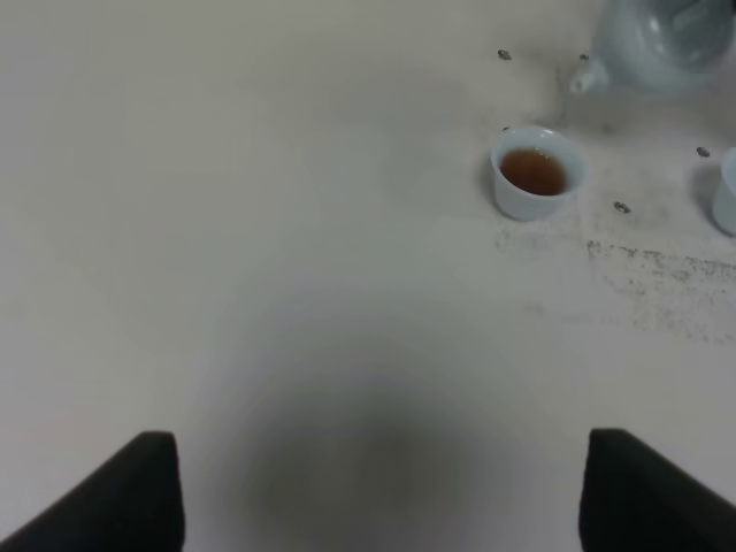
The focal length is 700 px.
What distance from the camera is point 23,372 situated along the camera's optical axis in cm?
35.7

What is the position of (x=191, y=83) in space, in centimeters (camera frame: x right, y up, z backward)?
(-12.4, 13.4, -49.9)

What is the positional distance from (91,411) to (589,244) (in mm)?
310

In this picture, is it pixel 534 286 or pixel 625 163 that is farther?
pixel 625 163

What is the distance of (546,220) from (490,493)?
193 millimetres

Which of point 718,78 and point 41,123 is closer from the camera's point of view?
point 41,123

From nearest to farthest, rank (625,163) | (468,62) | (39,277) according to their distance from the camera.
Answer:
(39,277)
(625,163)
(468,62)

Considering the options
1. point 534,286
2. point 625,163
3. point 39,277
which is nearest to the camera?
point 39,277

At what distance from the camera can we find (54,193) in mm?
426

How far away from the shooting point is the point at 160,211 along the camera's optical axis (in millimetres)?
427

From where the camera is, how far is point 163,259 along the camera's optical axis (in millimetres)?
406

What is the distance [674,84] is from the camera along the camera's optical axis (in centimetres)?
41.8

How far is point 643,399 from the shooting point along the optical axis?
0.387 meters

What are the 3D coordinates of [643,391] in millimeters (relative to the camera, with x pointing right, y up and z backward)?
(153, -66, -390)

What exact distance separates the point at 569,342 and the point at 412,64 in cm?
25.6

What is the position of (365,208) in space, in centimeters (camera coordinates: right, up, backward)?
(-0.1, 4.1, -44.7)

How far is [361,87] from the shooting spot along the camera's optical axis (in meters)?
0.518

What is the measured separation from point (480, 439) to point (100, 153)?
293 mm

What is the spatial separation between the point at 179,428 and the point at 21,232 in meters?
0.158

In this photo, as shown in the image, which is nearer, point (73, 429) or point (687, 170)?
point (73, 429)

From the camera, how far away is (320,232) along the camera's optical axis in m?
0.431

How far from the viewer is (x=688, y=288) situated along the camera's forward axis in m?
0.439

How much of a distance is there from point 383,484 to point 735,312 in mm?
247
